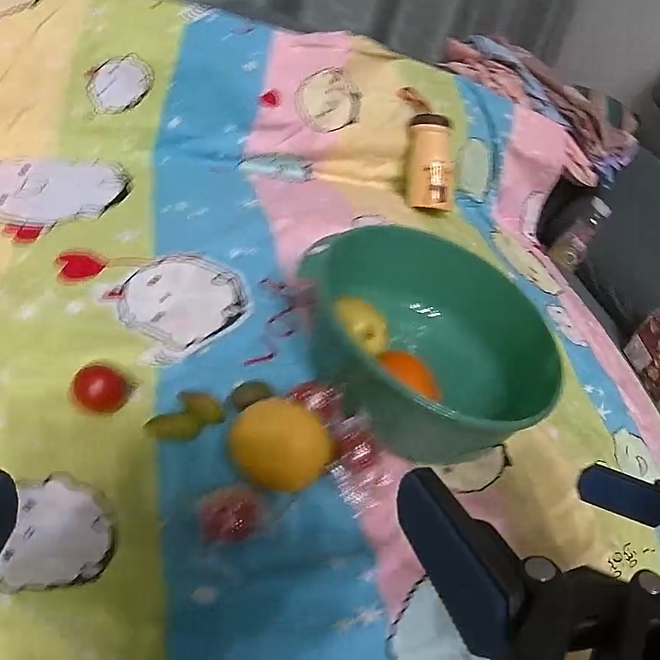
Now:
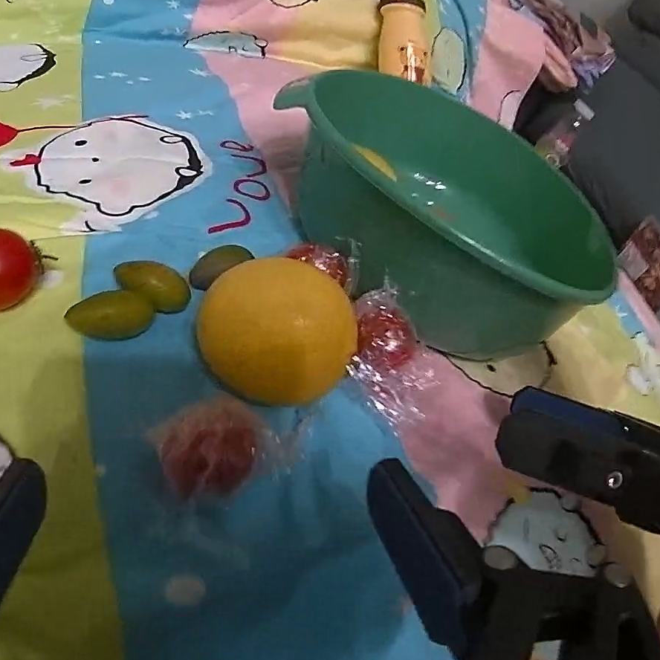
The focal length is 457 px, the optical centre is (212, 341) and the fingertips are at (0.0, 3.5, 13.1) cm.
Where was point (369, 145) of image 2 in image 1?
[373, 291]
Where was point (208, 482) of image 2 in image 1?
[227, 534]
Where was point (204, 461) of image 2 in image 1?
[226, 521]
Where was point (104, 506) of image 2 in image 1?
[162, 543]
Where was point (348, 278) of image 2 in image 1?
[335, 409]
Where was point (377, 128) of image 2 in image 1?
[386, 271]
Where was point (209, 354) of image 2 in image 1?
[234, 458]
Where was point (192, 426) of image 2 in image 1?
[221, 500]
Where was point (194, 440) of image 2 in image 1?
[221, 508]
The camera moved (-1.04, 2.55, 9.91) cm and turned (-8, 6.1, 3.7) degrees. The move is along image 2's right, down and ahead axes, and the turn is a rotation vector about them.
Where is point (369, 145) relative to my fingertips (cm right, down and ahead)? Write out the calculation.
In image 1: (373, 291)
Lens distortion: too large to triangulate
Estimated depth ≈ 28.6 cm
Right of the camera ≈ 11.0 cm
Down from the camera ≈ -13.8 cm
From the fingertips = (right, down, depth) - fingertips = (11.0, -13.8, 28.6) - (0.0, 3.5, 13.1) = (11.0, -17.3, 15.5) cm
Would closing now pinch that exact spot? no
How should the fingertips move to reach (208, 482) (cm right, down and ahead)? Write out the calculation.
In image 1: (227, 534)
Lens distortion: too large to triangulate
Estimated depth ≈ 12.9 cm
Right of the camera = (x - centre x) · depth / focal length = (208 - 212) · 12.9 / 457 = -0.1 cm
Down from the camera = (y - centre y) · depth / focal length = (482 - 341) · 12.9 / 457 = 4.0 cm
From the fingertips = (right, down, depth) - fingertips = (-0.1, 4.0, 12.9) - (0.0, 3.5, 13.1) = (-0.1, 0.5, -0.2) cm
Would closing now pinch that exact spot? yes
